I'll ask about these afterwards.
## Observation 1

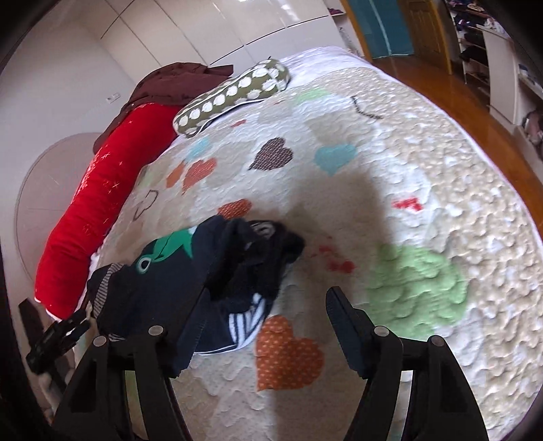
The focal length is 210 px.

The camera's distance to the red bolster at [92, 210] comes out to 50 centimetres.
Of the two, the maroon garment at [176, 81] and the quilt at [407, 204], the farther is the maroon garment.
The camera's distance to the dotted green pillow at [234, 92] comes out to 48 centimetres.
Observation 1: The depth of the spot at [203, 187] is 34 centimetres.
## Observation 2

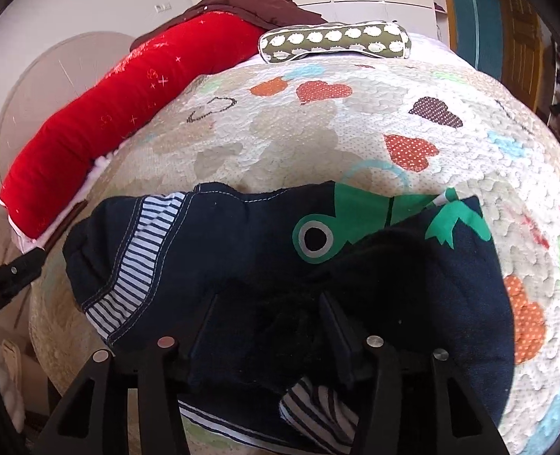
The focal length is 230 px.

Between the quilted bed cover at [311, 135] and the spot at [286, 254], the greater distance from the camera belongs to the quilted bed cover at [311, 135].
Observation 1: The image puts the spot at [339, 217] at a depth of 18 centimetres.
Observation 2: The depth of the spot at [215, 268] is 14 centimetres.
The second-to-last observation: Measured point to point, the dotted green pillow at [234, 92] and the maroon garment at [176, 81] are 45 centimetres apart.
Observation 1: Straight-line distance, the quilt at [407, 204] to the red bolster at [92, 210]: 77 centimetres.
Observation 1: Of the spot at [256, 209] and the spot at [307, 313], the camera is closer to the spot at [307, 313].
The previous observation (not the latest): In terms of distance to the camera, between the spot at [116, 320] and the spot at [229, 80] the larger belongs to the spot at [229, 80].
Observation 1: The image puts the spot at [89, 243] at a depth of 49 centimetres.
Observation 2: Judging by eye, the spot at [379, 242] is 12 centimetres from the camera.
